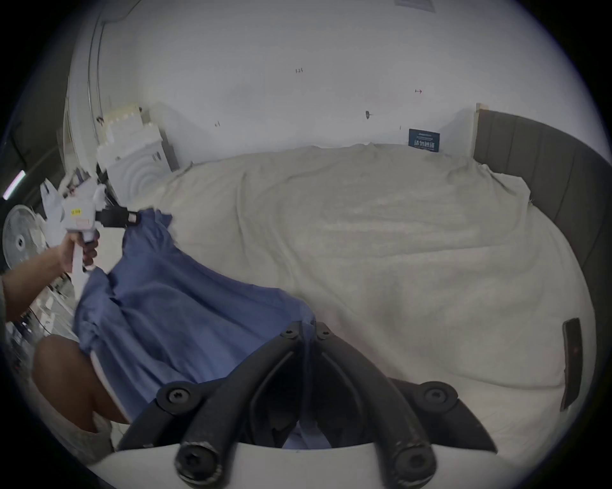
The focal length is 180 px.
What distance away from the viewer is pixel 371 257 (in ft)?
0.80

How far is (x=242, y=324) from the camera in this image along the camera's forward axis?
6.90 inches

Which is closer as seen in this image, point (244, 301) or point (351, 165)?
point (244, 301)

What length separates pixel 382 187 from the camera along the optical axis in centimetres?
39.1

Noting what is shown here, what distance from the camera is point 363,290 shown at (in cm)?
20.6

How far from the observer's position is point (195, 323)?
0.18 m

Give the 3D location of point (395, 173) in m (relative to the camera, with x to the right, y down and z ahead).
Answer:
(0.252, -0.201, 0.448)

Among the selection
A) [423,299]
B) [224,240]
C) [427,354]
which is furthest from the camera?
[224,240]

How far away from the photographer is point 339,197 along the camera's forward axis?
373mm

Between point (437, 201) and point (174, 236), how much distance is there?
23.84 inches

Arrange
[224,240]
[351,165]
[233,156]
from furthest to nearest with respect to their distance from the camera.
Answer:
[233,156], [351,165], [224,240]

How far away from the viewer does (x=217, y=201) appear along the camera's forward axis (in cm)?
46.1

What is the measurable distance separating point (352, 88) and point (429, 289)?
981mm

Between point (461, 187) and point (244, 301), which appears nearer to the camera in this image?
point (244, 301)

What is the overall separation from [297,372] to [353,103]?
105.4 centimetres

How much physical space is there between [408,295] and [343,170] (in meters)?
0.42

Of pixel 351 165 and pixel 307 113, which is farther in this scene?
pixel 307 113

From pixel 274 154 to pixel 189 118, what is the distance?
928 mm

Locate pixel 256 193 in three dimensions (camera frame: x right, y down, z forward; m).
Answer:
(-0.128, -0.133, 0.446)

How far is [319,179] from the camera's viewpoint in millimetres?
458

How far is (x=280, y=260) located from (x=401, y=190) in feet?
1.03

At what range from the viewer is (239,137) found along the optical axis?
1026mm

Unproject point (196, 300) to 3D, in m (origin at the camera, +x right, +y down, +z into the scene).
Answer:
(-0.146, 0.074, 0.207)
